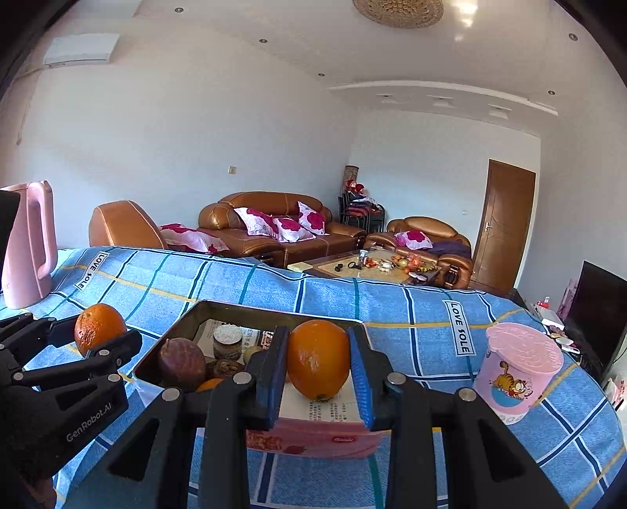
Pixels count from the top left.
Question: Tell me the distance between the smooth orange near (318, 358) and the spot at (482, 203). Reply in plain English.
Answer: The estimated distance from the spot at (482, 203) to the smooth orange near (318, 358) is 4.34 m.

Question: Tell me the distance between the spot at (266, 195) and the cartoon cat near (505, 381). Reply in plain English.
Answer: The estimated distance from the cartoon cat near (505, 381) to the spot at (266, 195) is 2.96 m.

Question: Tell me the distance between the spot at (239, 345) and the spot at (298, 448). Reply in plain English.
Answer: The estimated distance from the spot at (298, 448) to the spot at (239, 345) is 0.13 m.

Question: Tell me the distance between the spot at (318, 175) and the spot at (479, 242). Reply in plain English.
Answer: The estimated distance from the spot at (479, 242) to the spot at (318, 175) is 2.97 m.

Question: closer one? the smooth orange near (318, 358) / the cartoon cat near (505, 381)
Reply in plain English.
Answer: In this photo, of the smooth orange near (318, 358) and the cartoon cat near (505, 381), the one closer to the camera is the smooth orange.

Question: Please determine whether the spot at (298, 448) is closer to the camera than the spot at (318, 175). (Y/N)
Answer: Y

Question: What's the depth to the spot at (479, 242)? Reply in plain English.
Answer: The scene depth at the spot at (479, 242) is 3.40 m.

